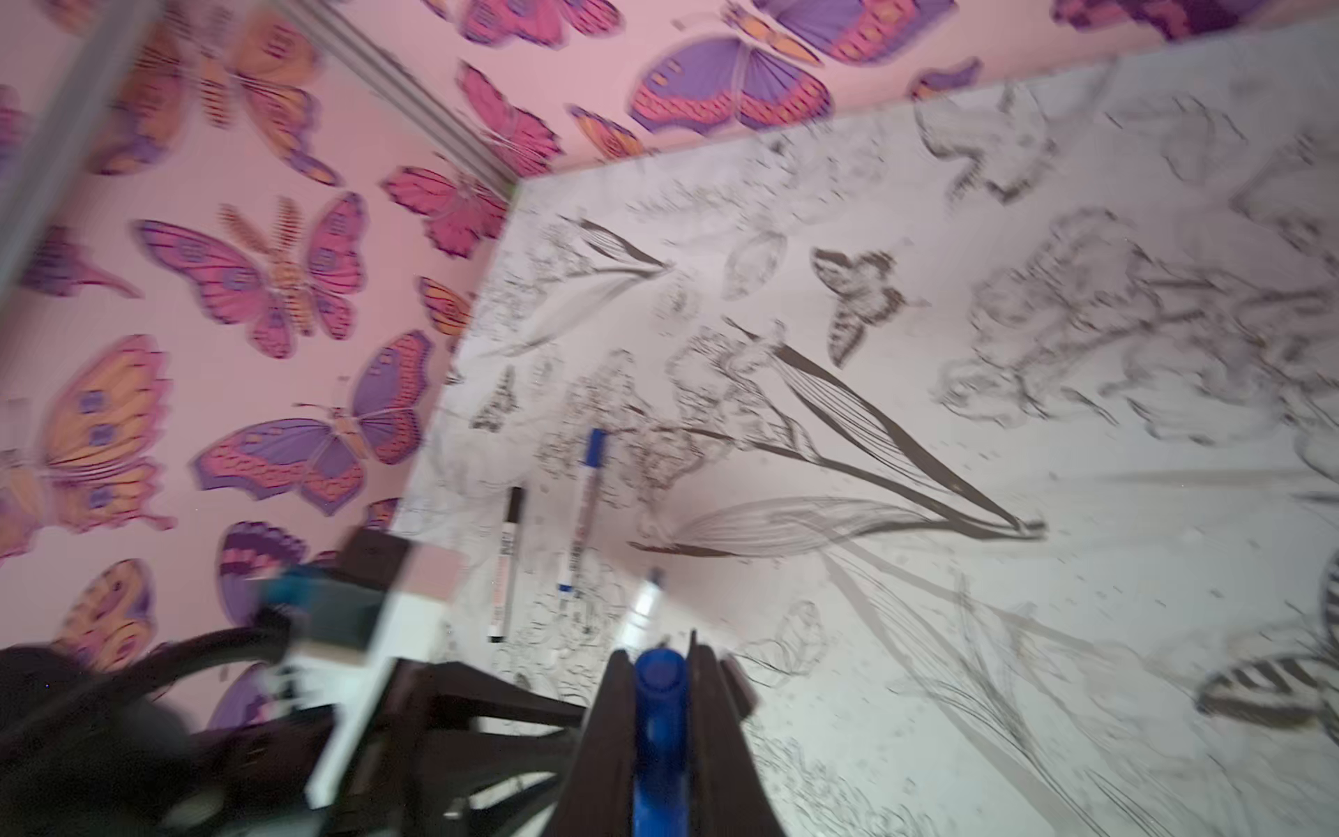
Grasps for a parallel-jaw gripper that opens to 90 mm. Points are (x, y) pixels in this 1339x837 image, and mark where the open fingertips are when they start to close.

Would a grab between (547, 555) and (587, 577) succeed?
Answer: No

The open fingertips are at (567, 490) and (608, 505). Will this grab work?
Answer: Yes

